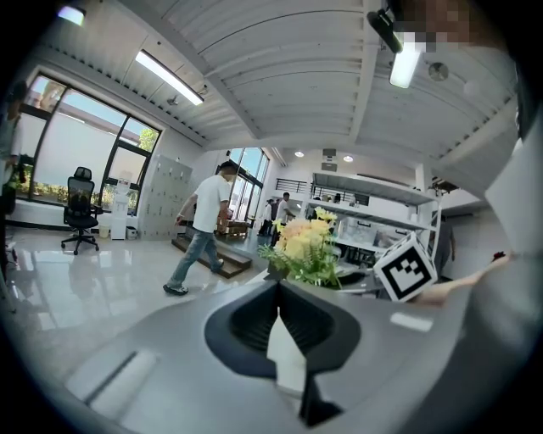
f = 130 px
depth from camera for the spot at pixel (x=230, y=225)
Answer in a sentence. From where the picture was taken, the spot at pixel (x=230, y=225) is about 3141 millimeters away.
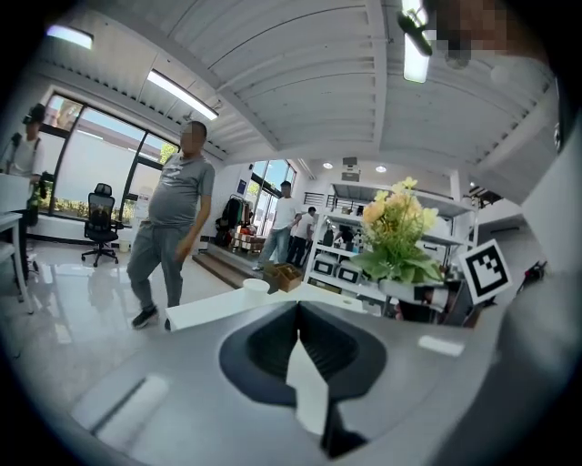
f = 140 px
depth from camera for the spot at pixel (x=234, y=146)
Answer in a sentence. From where the picture was taken, the spot at pixel (x=234, y=146) is about 2970 millimeters away.
